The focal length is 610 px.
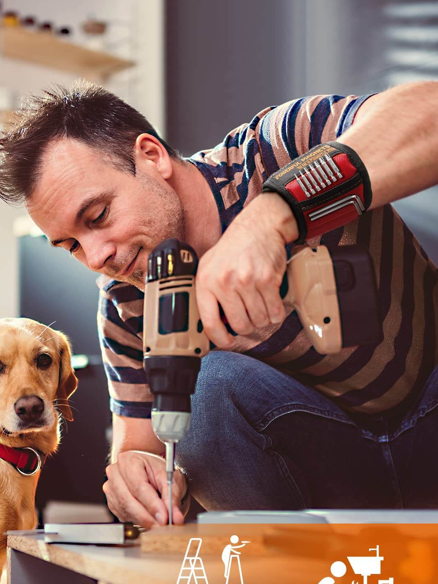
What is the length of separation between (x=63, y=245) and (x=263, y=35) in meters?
1.47

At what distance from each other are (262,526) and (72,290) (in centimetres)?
68

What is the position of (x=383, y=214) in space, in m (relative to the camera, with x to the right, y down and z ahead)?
(0.32, -0.15, 1.17)

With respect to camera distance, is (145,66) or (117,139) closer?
(117,139)

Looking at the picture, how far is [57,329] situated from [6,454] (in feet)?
0.81

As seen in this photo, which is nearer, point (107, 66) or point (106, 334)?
point (106, 334)

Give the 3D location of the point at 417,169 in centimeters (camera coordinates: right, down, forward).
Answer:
(28, -17, 87)

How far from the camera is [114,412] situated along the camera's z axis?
1206mm

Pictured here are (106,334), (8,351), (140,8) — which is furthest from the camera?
(140,8)

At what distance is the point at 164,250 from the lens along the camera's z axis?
2.44 feet

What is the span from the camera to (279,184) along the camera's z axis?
30.2 inches

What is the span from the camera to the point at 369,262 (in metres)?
0.76

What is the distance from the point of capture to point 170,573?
62 centimetres

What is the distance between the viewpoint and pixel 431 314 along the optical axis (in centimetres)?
118

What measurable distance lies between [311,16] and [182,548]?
1.85 m

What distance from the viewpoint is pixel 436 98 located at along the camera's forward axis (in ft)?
3.00

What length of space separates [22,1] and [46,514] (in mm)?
2381

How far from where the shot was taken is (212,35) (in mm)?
2541

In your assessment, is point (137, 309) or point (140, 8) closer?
point (137, 309)

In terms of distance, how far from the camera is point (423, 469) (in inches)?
42.1

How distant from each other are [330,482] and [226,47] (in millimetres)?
1758

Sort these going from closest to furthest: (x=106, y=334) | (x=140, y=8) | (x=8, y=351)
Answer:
(x=8, y=351) → (x=106, y=334) → (x=140, y=8)

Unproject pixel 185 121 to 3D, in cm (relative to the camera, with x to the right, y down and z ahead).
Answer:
(-16, -79, 283)
